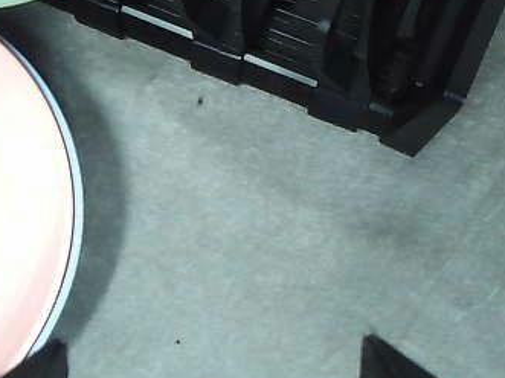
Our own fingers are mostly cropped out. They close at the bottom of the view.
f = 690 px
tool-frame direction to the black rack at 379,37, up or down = up
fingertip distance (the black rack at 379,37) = 203 mm
